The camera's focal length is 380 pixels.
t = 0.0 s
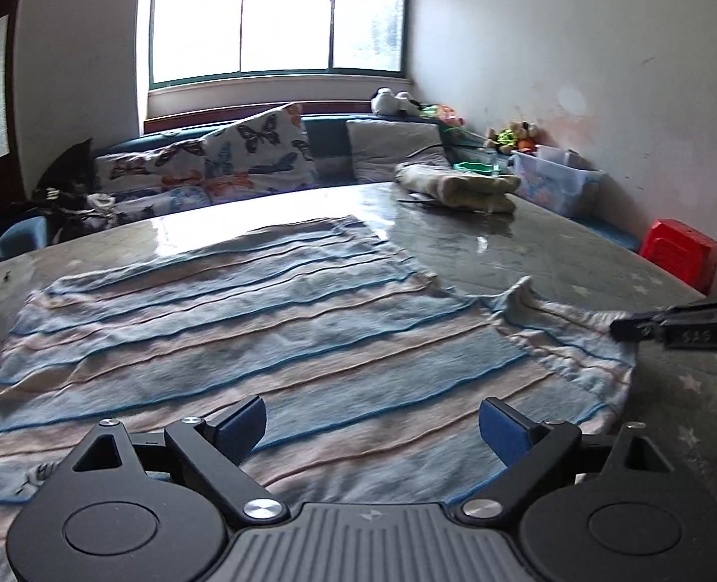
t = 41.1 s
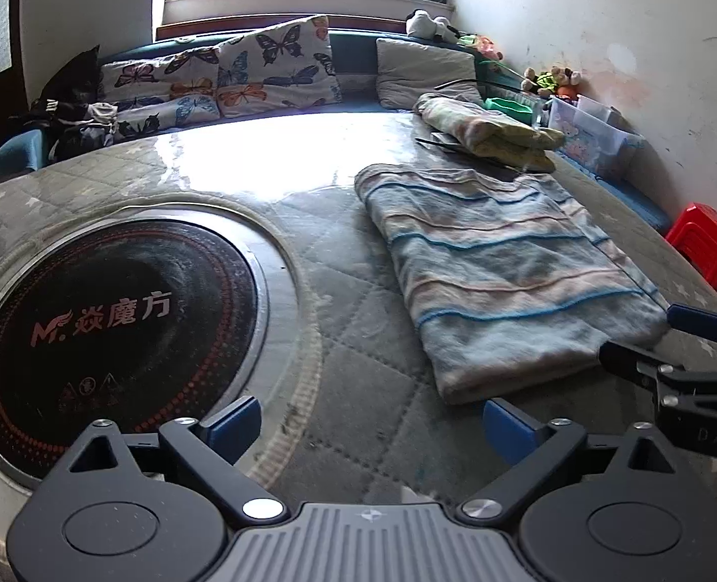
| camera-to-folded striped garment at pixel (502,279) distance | 9in |
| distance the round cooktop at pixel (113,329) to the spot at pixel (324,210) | 7in |
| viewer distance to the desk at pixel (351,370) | 8in |
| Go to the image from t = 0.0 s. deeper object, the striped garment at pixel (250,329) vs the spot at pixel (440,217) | the spot at pixel (440,217) |
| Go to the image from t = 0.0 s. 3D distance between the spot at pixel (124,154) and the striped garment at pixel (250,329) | 72in |
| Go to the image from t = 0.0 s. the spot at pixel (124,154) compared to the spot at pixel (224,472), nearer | the spot at pixel (224,472) |
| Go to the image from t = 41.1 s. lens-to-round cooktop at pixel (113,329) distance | 8in |
